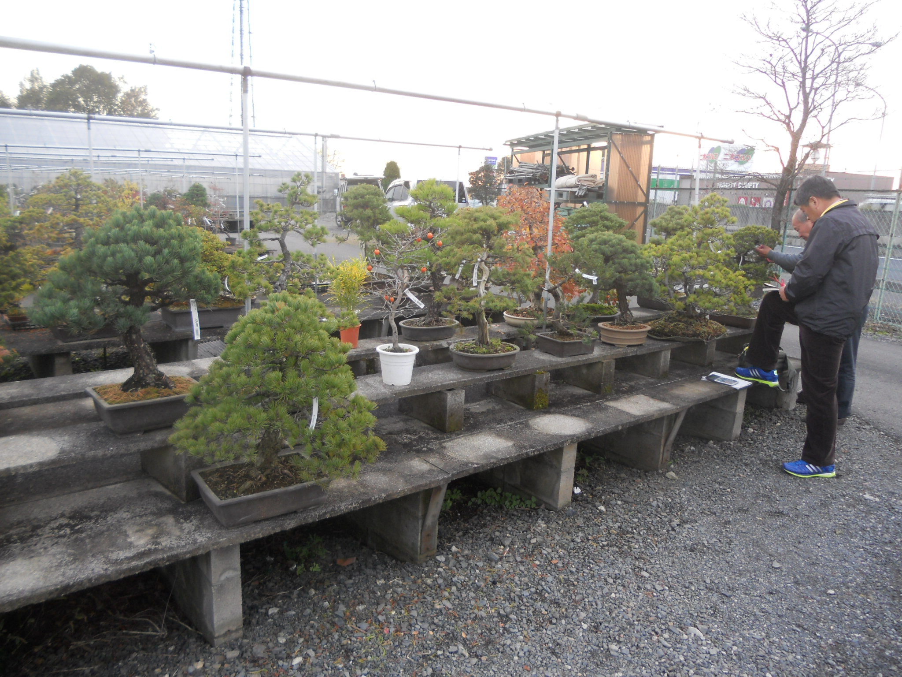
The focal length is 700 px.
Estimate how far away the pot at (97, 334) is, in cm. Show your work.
Edges: (53, 335), (117, 332)
Real span ≈ 34.5 cm
Span in the image = √((117 - 53)² + (335 - 332)²) = 64 px
Distance = focal length · real span / span in the image = 700 · 34.5 / 64 = 377.3 cm
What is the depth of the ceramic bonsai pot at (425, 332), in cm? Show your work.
Edges: (399, 325), (459, 325)
Real span ≈ 36.3 cm
Span in the image = 459 - 399 = 60 px
Distance = focal length · real span / span in the image = 700 · 36.3 / 60 = 423.5 cm
